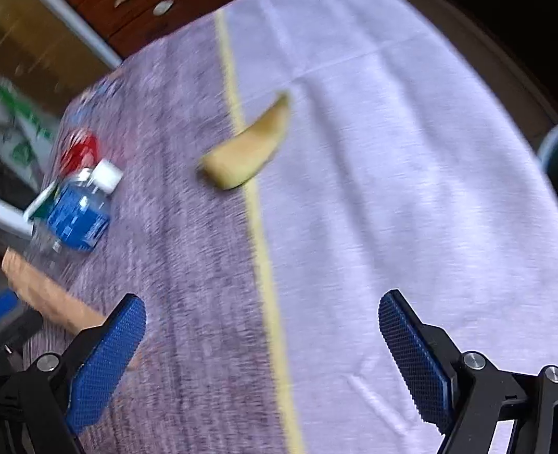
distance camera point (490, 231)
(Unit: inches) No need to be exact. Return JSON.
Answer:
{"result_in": 7}
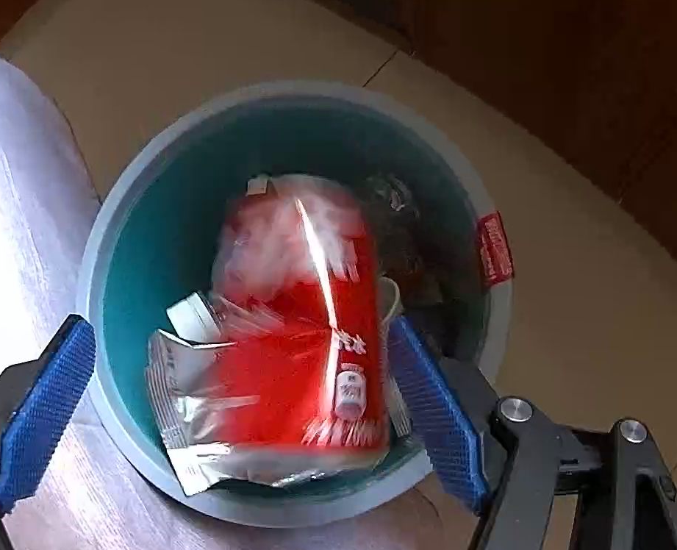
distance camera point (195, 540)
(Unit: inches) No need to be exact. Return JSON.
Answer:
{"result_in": 8}
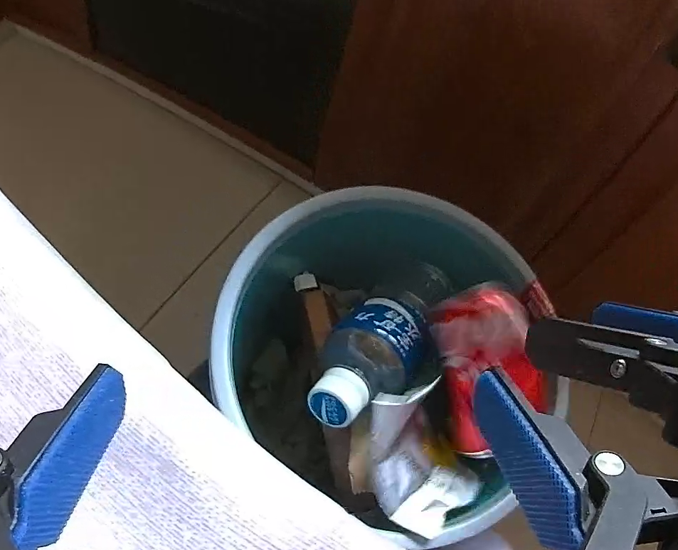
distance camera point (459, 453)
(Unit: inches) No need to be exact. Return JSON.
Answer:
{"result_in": 10}
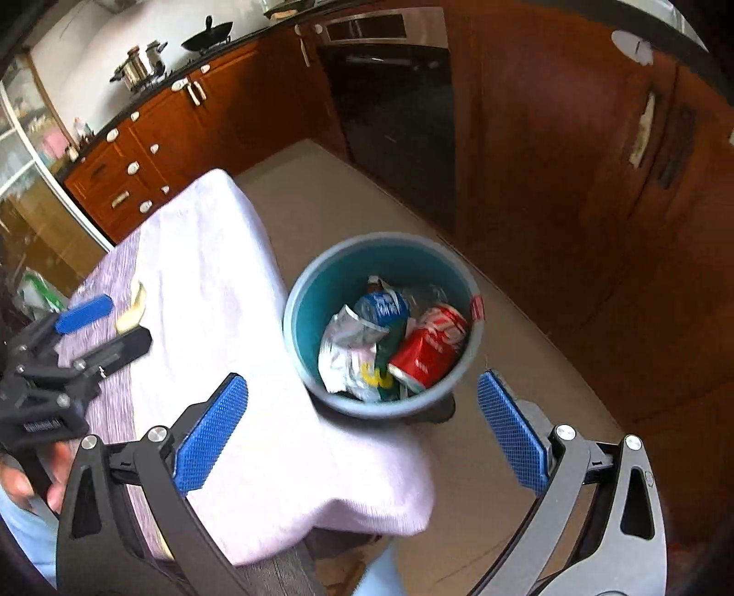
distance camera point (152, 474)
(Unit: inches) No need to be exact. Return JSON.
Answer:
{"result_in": 2}
